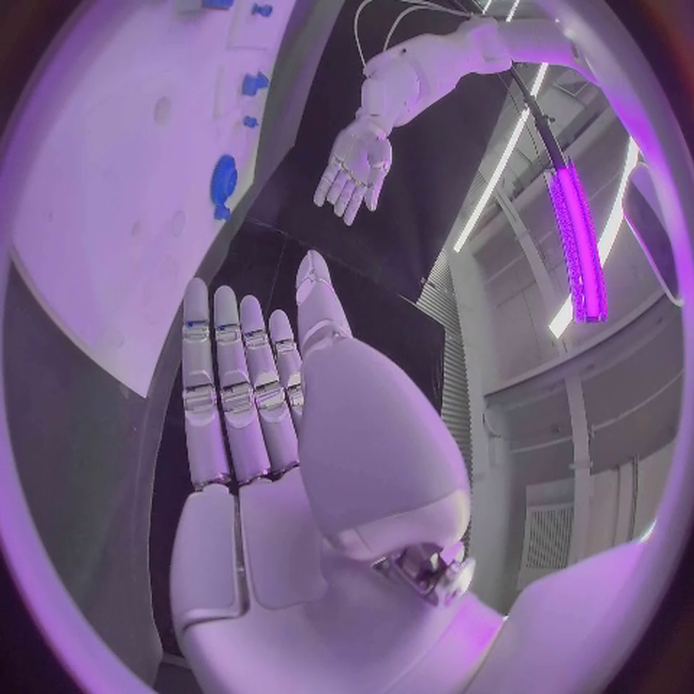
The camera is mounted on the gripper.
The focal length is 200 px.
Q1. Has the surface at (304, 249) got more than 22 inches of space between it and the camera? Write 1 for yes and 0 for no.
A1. 1

